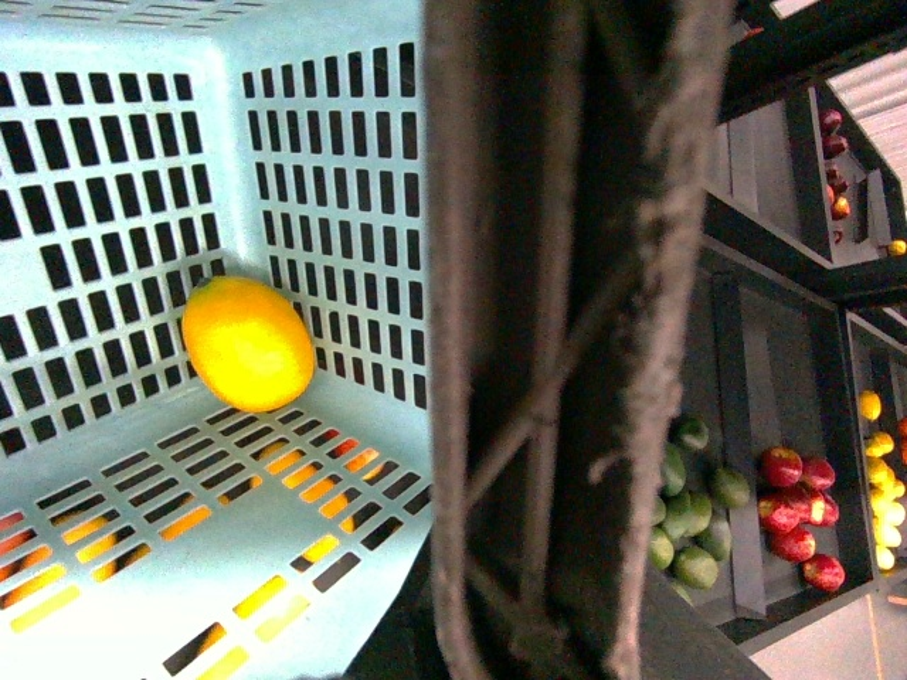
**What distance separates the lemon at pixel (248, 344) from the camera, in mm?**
281 mm

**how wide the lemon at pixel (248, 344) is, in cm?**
6 cm

